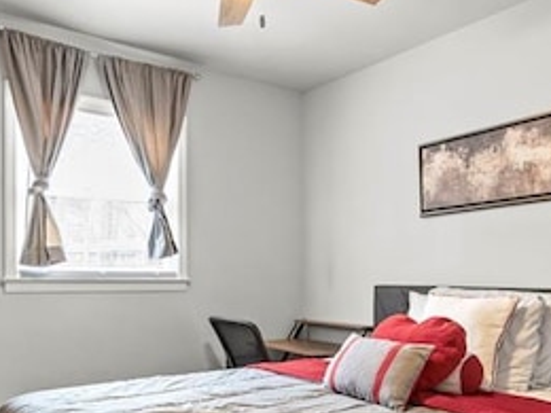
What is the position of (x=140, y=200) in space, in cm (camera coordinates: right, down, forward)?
(-94, -2, 391)

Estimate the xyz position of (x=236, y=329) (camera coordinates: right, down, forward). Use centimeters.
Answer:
(-26, 80, 354)

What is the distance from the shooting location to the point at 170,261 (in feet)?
13.1

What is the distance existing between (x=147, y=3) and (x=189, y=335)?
2122 millimetres

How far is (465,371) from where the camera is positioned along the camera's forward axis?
2.42 metres

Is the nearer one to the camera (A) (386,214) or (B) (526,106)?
(B) (526,106)

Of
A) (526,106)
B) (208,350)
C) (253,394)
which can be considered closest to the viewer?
(253,394)

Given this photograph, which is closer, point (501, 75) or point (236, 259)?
point (501, 75)

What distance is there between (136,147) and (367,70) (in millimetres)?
1755

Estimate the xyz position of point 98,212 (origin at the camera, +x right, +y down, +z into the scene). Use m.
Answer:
(-1.19, 0.06, 3.74)

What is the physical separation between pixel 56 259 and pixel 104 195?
23.2 inches

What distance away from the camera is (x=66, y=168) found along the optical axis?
365cm

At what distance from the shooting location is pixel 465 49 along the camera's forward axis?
3675 millimetres

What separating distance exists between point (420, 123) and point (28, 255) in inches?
103

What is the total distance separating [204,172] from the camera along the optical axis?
13.8 ft

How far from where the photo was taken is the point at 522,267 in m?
3.19

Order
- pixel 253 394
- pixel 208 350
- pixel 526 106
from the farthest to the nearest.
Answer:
pixel 208 350 > pixel 526 106 > pixel 253 394

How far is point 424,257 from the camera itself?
147 inches

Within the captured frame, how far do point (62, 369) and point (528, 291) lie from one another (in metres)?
2.77

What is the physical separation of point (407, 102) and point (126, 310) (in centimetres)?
234

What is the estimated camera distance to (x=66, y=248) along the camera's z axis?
3.57 meters

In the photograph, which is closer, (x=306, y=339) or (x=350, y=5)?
(x=350, y=5)

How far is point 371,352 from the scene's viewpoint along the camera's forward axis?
7.96 ft
